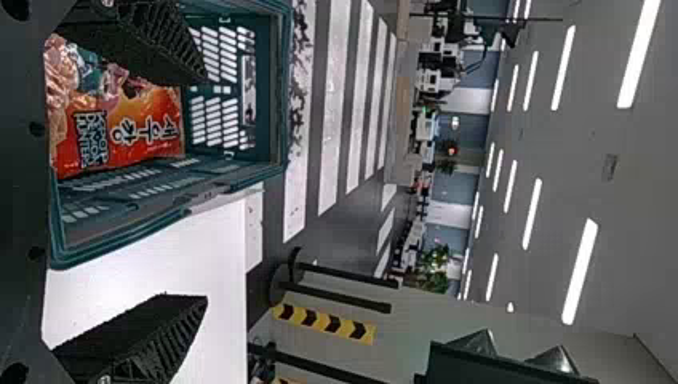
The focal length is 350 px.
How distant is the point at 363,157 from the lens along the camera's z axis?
4881 mm

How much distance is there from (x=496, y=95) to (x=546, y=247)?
770.2cm

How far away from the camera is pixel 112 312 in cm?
42.9

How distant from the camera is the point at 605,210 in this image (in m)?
3.428

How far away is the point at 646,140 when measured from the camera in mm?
2899

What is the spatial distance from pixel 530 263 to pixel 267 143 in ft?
20.487

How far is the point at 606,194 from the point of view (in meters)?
3.455

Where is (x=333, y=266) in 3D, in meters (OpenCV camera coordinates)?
(-0.070, 0.926, 4.226)

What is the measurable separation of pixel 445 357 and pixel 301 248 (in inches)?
66.30

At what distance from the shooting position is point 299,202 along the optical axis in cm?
289.6

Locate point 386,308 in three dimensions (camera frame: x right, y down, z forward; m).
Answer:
(0.325, 0.815, 2.398)

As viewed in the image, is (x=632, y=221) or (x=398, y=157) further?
(x=398, y=157)

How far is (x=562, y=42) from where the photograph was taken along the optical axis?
18.961 feet

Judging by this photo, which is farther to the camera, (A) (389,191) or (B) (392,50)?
(A) (389,191)

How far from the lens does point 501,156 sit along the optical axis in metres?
9.901

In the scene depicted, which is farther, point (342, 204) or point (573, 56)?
point (573, 56)

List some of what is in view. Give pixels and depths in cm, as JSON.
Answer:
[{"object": "crate", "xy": [160, 223], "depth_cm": 27.0}, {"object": "orange bag", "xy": [127, 135], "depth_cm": 35.3}]

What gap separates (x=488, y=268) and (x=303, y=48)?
8.137 metres
